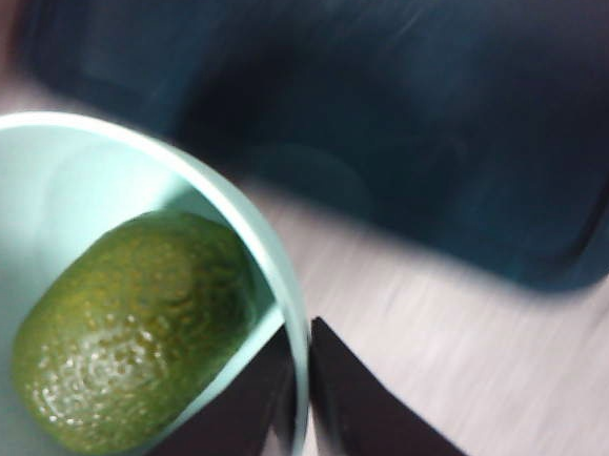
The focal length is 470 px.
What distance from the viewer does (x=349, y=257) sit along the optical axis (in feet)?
0.658

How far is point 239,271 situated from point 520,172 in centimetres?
11.5

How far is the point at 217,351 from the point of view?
0.125 metres

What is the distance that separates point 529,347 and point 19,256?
186mm

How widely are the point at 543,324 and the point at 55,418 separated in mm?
171

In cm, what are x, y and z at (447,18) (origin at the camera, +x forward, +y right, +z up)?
(17.6, 5.3, 7.8)

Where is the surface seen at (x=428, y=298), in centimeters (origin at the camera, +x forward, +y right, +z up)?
(19.7, 5.1, -2.9)

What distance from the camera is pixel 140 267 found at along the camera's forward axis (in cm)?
11.7

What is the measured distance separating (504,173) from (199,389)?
13.2cm

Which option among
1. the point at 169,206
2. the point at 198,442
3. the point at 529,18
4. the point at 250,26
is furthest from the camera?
the point at 250,26

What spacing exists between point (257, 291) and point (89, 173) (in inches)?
2.37

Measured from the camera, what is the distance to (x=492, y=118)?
7.00 inches

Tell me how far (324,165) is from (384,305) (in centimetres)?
6.4

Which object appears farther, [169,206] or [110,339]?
[169,206]

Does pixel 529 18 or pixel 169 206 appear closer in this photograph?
pixel 169 206

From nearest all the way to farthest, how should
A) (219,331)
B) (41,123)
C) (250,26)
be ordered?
(41,123) < (219,331) < (250,26)

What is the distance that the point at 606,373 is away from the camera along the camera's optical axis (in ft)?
0.615

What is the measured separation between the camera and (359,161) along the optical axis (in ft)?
0.623

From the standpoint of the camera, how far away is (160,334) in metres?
0.114

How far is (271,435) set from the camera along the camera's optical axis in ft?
0.265

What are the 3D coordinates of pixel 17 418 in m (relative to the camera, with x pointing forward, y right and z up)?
(0.139, -0.083, -0.056)

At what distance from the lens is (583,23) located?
16.7cm

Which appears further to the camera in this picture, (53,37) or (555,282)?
(53,37)
